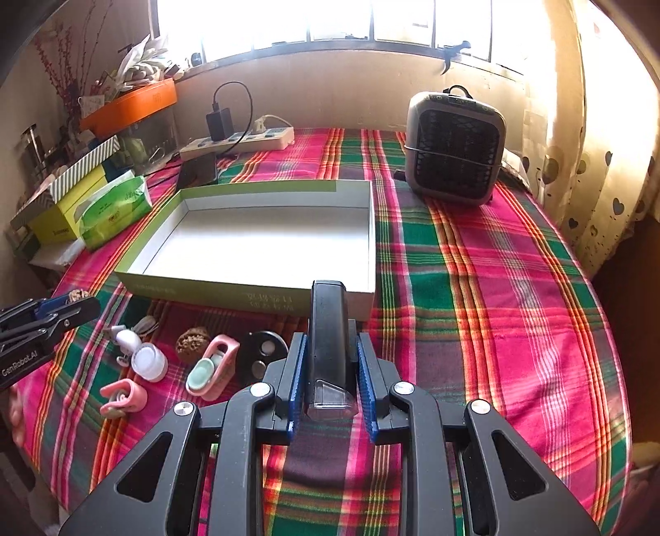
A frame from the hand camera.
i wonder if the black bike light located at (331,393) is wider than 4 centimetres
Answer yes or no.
no

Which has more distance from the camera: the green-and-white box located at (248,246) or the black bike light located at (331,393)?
the green-and-white box

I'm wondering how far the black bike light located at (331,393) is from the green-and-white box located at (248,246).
188 millimetres

